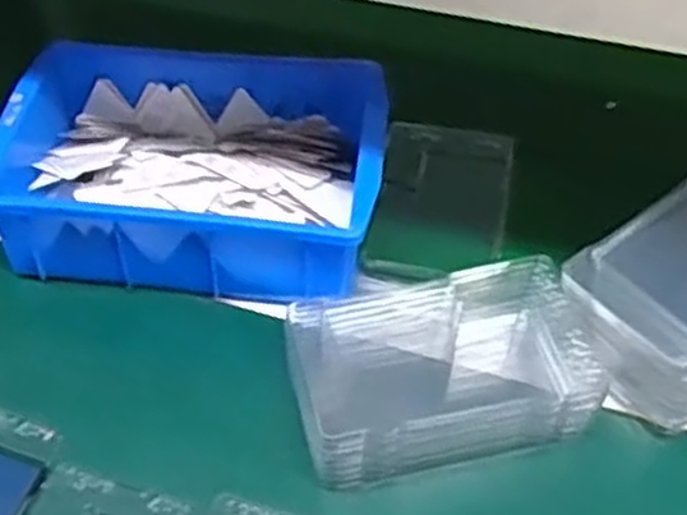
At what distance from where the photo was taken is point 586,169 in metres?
0.978

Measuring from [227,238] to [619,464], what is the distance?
0.671ft

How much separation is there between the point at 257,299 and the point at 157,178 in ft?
0.286

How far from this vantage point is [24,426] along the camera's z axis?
1.391ft

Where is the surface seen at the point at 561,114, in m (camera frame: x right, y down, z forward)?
(0.216, -0.145, 0.968)

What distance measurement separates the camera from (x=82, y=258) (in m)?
0.463

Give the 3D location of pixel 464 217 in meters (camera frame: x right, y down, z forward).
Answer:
(0.065, -0.022, 0.525)

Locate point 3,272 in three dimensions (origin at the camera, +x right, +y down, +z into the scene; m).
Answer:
(-0.183, 0.008, 0.484)

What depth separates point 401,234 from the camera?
514 millimetres

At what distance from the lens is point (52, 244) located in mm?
458

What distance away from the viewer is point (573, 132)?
969mm

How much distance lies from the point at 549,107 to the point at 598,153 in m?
0.066

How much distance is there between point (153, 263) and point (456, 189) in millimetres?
178

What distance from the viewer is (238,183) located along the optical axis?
492 mm

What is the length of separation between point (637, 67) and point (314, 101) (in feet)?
1.617

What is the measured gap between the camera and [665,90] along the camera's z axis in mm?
922

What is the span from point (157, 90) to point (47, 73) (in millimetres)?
63

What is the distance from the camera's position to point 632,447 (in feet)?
1.432
